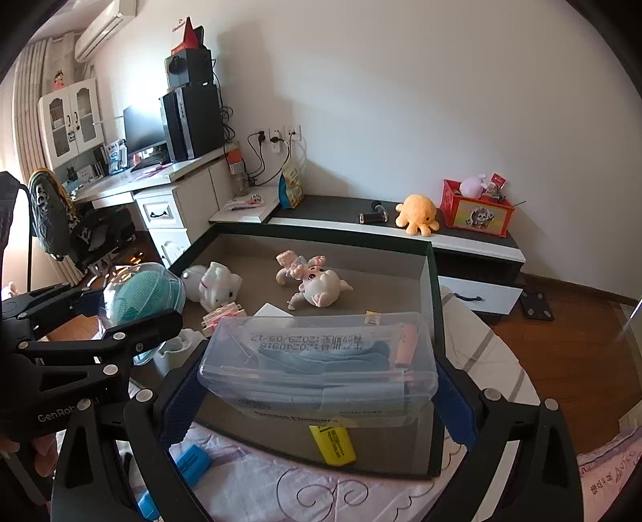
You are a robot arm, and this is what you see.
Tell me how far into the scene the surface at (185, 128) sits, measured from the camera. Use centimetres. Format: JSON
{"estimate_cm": 89.5}
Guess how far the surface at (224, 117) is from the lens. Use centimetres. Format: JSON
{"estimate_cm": 115.2}
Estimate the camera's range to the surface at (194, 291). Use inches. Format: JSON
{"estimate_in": 9.7}
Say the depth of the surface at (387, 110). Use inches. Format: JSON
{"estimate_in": 38.7}
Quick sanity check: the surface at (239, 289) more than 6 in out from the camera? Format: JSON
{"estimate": true}
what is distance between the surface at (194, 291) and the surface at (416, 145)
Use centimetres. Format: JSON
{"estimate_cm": 116.4}
